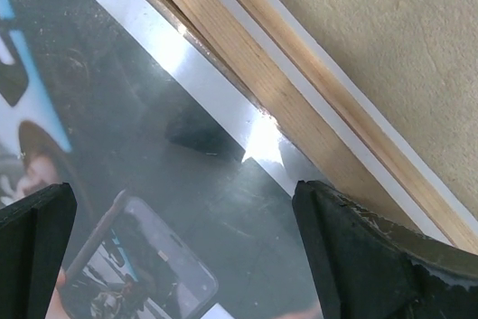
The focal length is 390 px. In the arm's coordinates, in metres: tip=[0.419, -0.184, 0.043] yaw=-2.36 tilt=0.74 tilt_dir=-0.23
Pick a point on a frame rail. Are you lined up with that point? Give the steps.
Frame rail: pixel (288, 95)
Spot straight below the gripper: (212, 171)
Offset right in the image ≈ 0.034 m
Offset up in the image ≈ 0.037 m
Image right, in the arm's axes = (cos(yaw), sin(yaw)) = (cos(-2.36), sin(-2.36)) = (-0.710, -0.704)
Image up, in the arm's axes = (-sin(yaw), cos(yaw)) = (0.704, -0.710)
Move = offset right × image right + offset up × image up = 0.034 × (-0.710, -0.704) + 0.037 × (0.704, -0.710) = (0.002, -0.050) m
New position = tip + move = (0.419, -0.184) + (0.002, -0.050) = (0.421, -0.234) m
Length of the move = √(0.002² + (-0.050)²) = 0.050 m
Lined up (within 0.02 m)? 0.050 ≥ 0.02, so no
